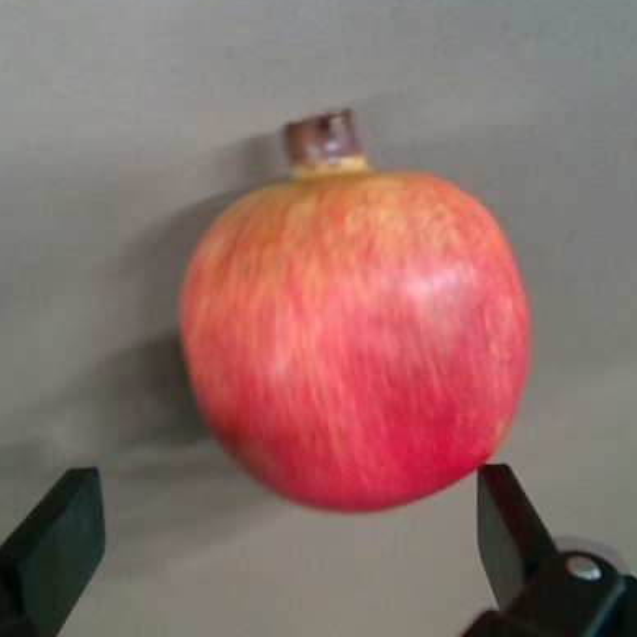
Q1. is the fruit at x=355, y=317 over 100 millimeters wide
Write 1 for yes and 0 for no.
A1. 0

